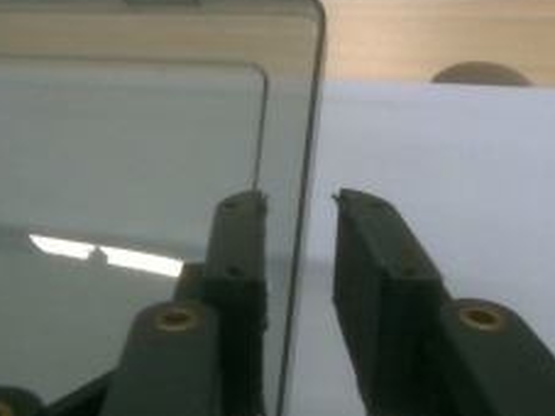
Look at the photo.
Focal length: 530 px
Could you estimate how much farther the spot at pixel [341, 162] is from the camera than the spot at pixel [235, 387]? 140 mm.
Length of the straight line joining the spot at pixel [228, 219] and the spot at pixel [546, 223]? 144 mm.
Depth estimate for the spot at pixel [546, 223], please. 193 mm.
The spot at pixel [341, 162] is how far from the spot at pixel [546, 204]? 77 mm.
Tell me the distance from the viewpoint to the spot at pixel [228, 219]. 93 mm.
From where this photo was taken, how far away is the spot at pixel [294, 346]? 175 mm.
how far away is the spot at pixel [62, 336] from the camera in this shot 181 mm.
